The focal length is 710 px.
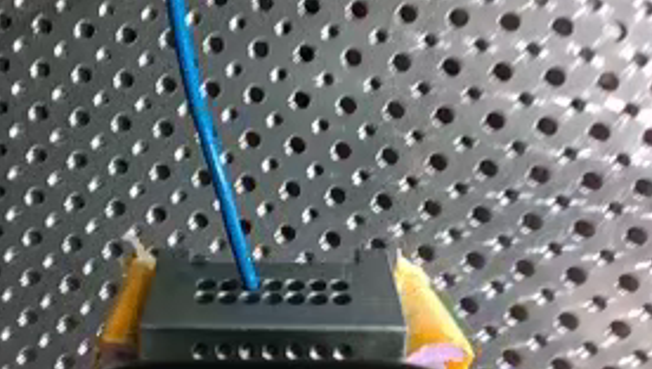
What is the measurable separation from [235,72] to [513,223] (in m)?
0.135

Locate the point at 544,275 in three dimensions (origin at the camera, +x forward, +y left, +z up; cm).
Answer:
(30.6, -9.0, -3.8)

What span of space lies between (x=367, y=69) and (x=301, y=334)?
0.210 m

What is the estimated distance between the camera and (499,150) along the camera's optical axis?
0.300m

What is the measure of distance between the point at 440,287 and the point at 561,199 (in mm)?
61

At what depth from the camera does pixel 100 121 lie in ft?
1.035

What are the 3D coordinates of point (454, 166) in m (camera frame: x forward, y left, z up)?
(0.303, -0.053, 0.007)

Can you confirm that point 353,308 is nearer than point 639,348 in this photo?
Yes

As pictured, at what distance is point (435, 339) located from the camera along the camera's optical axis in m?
0.115

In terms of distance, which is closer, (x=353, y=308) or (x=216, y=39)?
(x=353, y=308)

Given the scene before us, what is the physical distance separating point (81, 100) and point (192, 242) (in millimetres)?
82

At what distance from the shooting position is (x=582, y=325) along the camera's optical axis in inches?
12.10

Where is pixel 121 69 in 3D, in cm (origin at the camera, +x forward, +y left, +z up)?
(31.1, 9.1, 5.1)

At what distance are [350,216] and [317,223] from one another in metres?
0.015

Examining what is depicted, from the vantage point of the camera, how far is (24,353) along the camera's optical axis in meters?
0.339

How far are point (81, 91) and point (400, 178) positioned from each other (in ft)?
0.485

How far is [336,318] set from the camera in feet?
0.348

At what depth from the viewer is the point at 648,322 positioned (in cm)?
30.4

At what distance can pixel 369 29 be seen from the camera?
299 mm

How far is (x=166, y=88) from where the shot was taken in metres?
0.314

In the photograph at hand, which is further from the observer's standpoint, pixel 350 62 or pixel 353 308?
pixel 350 62
